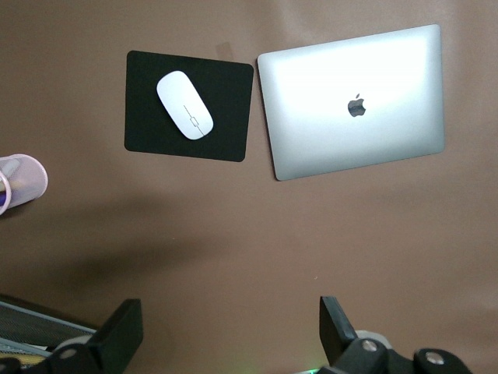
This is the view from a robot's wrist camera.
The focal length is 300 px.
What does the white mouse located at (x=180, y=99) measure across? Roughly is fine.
Something like 5 cm.
